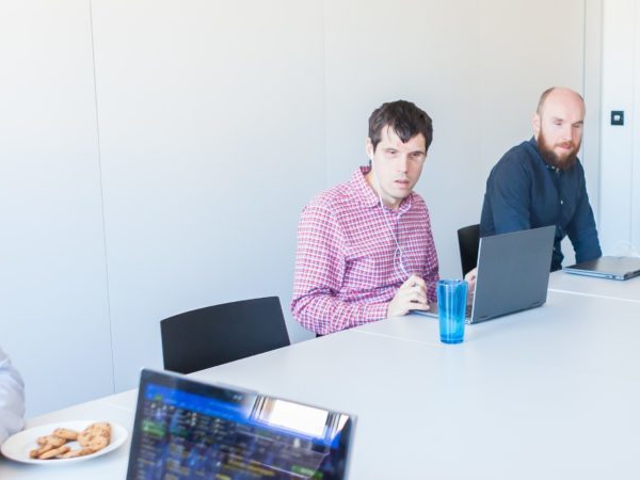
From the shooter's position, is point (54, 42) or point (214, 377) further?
point (54, 42)

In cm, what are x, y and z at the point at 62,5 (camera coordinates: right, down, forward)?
(-91, -83, 339)

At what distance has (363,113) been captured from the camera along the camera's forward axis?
4.54m

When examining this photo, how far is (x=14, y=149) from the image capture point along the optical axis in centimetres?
330

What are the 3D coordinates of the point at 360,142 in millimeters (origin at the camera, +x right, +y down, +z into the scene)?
(193, -470, 4547)

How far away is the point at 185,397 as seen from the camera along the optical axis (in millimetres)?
1220

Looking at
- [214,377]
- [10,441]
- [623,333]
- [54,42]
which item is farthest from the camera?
[54,42]

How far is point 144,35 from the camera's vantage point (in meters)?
3.64

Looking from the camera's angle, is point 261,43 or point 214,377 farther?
point 261,43

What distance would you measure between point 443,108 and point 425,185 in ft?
1.41

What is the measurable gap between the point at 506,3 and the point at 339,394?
12.8 feet

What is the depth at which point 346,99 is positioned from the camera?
4451 mm

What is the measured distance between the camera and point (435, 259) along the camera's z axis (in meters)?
3.11

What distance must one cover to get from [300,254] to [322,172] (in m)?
1.68

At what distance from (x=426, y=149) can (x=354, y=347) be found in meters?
0.86

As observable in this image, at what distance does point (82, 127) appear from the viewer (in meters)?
3.48

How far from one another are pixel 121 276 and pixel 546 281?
1.75 m

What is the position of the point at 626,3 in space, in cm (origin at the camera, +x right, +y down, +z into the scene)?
(188, -145, 574)

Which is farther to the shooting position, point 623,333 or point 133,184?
point 133,184

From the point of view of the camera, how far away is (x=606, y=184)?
19.7 ft

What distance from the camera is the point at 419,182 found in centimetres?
478

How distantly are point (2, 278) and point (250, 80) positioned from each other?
136 cm

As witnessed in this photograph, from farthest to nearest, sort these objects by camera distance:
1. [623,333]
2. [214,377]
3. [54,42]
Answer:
[54,42]
[623,333]
[214,377]
